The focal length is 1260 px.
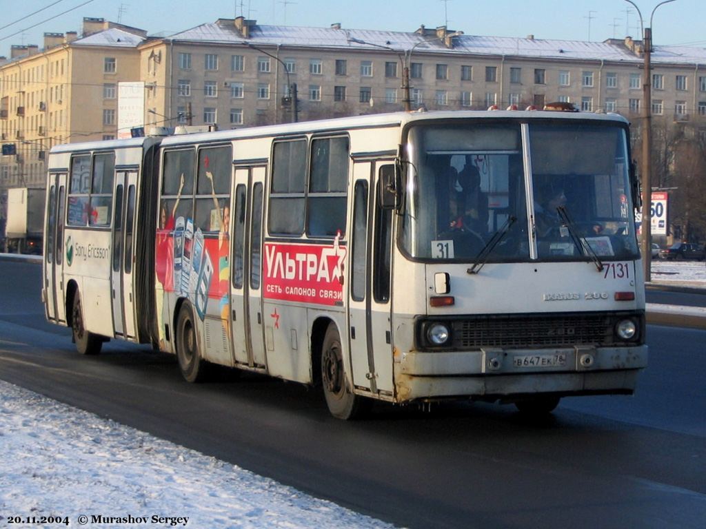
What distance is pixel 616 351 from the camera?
33.2 ft

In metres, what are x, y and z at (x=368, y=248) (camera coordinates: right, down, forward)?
(0.13, -0.13, 10.41)

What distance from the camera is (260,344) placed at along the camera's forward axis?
12.5m

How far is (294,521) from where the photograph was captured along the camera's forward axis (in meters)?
6.68

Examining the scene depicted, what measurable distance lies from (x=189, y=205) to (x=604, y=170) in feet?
18.6

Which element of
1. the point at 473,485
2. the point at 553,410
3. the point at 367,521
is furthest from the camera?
the point at 553,410

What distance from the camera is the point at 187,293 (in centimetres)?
1434

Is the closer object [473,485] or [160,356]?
[473,485]

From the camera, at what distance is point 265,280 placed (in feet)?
40.6

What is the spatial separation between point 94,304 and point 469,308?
8290 mm

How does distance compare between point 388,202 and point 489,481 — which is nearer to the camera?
point 489,481

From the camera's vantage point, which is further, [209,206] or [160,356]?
[160,356]

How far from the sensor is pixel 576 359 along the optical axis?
32.8 ft

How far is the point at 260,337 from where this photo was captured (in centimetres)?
1246

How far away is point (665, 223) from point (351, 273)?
36664 mm

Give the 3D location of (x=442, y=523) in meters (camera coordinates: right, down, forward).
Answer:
(0.51, 1.49, 7.20)

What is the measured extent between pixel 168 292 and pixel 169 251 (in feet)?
1.59

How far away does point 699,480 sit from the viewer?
8.42 m

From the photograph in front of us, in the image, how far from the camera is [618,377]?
1021 centimetres

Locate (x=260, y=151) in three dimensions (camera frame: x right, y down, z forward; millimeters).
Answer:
(-935, -1153, 12773)

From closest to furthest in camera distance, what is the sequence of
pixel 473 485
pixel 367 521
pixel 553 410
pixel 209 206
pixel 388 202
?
pixel 367 521 → pixel 473 485 → pixel 388 202 → pixel 553 410 → pixel 209 206

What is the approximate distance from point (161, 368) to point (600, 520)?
31.4 feet

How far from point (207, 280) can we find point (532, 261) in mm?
4773
